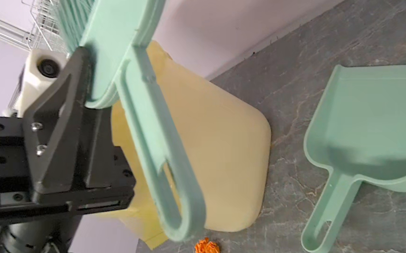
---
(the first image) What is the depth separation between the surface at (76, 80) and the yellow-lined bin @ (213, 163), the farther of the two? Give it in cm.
The yellow-lined bin @ (213, 163) sits deeper in the scene than the surface at (76, 80), by 23.6 cm.

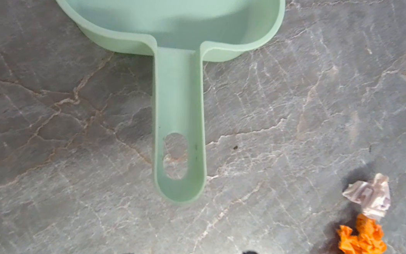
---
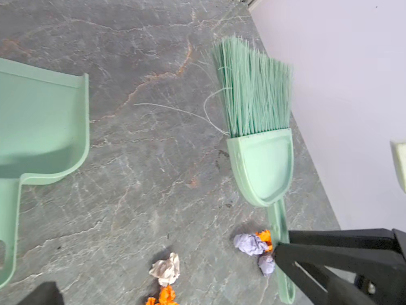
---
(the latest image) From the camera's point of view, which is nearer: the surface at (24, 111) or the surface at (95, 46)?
Between the surface at (24, 111) and the surface at (95, 46), the lens is nearest to the surface at (24, 111).

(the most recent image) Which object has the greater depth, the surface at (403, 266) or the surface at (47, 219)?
Ranking the surface at (403, 266) and the surface at (47, 219) by depth, the farther comes out as the surface at (47, 219).

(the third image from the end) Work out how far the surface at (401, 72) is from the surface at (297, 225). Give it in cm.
In the real scene, the surface at (401, 72) and the surface at (297, 225) are separated by 19.7 cm, point to point.

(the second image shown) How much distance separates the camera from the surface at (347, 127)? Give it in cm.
The range from the camera to the surface at (347, 127) is 21.8 cm.

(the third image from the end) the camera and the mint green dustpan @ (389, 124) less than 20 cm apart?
no

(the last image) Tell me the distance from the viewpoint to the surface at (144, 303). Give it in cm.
The distance from the camera to the surface at (144, 303) is 28.7 cm.

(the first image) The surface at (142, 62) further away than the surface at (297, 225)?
no

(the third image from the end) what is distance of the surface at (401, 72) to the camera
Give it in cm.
The camera is separated from the surface at (401, 72) by 34.7 cm.

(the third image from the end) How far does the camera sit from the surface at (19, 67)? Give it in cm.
The depth of the surface at (19, 67) is 77.4 cm.

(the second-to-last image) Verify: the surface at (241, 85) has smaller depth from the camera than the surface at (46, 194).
no

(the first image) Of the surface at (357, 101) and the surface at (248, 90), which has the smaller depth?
In the comparison between the surface at (357, 101) and the surface at (248, 90), the closer to the camera is the surface at (357, 101).

